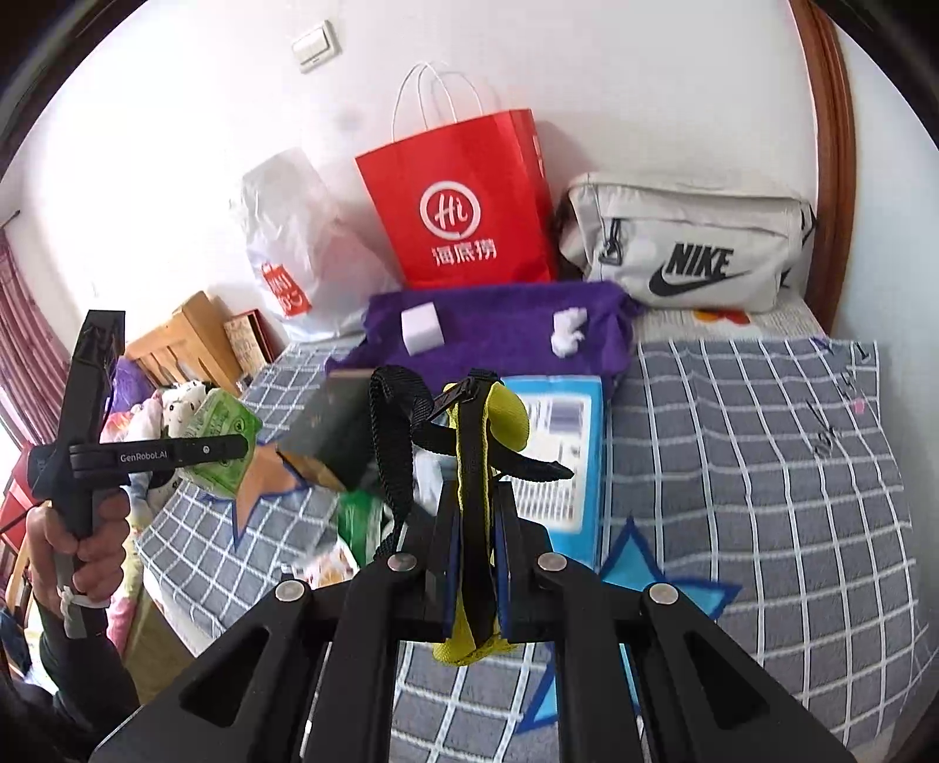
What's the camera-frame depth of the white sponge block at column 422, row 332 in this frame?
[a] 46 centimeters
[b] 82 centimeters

[a] 46 centimeters

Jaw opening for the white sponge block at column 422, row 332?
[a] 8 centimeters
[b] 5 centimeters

[b] 5 centimeters

